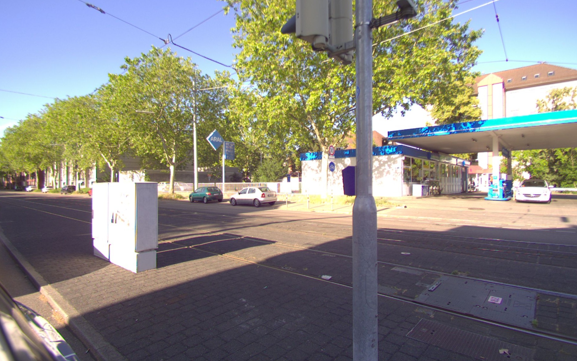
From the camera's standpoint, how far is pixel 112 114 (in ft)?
90.1

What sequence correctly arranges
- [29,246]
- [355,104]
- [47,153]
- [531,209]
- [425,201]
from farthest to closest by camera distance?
1. [47,153]
2. [425,201]
3. [531,209]
4. [29,246]
5. [355,104]

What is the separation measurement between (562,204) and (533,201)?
5.92ft

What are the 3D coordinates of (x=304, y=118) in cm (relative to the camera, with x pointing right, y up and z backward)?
(117, 455, -2263)

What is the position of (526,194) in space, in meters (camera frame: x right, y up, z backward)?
(14.75, -0.83, -18.93)

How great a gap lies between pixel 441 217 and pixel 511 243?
7.22 meters

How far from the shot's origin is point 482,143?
25.7 meters

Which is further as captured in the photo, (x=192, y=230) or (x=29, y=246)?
(x=192, y=230)

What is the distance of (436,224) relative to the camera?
10990mm

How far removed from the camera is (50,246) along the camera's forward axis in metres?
6.87

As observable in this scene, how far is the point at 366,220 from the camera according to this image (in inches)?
475

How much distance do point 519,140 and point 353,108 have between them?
95.8ft

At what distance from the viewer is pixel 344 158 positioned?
25986 mm

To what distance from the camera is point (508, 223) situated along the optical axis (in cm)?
1192

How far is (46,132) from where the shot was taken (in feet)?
172

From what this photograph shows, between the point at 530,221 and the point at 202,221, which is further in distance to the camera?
the point at 530,221

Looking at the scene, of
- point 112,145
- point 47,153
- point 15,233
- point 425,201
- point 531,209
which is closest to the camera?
point 15,233

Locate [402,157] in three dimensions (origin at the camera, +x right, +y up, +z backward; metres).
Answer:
(8.61, 1.68, -22.89)

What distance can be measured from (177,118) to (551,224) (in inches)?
1193

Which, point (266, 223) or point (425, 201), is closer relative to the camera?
point (266, 223)

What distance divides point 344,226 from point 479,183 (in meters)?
48.9

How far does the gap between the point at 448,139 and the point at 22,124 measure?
73986 mm

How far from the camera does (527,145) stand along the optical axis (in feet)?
90.2
